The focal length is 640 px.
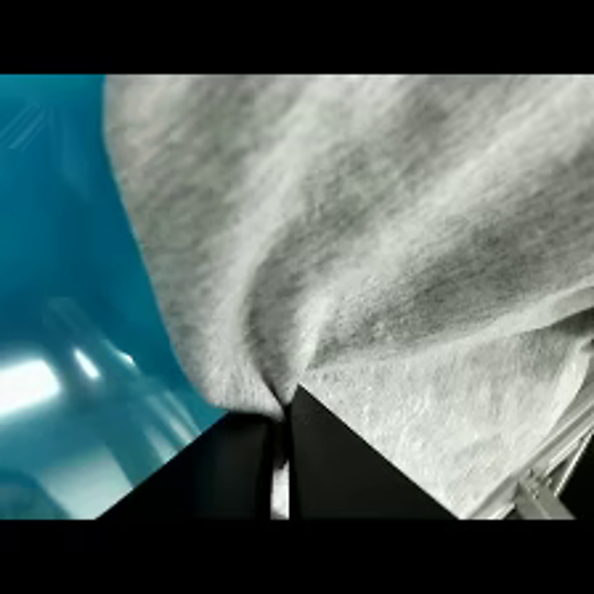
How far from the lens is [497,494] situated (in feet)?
1.517

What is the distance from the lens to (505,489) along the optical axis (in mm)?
465

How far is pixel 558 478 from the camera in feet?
1.843

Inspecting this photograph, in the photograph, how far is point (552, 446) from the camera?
0.518m

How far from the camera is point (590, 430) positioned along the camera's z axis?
546 mm

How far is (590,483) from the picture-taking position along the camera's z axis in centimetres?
58.5

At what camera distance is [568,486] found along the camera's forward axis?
0.596 meters
